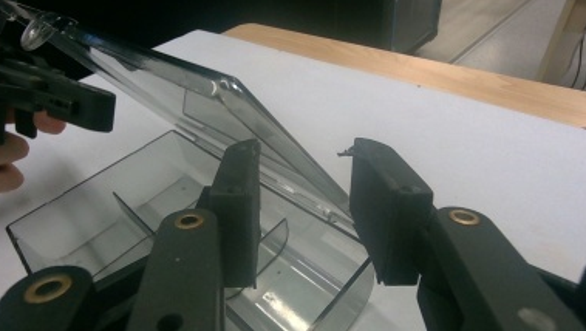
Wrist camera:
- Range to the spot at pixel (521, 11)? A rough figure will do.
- 218 centimetres.
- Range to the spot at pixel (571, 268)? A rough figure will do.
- 19 centimetres.
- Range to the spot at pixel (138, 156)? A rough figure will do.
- 24 centimetres.
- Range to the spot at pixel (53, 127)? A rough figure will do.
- 22 centimetres.
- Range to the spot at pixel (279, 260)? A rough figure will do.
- 21 centimetres.
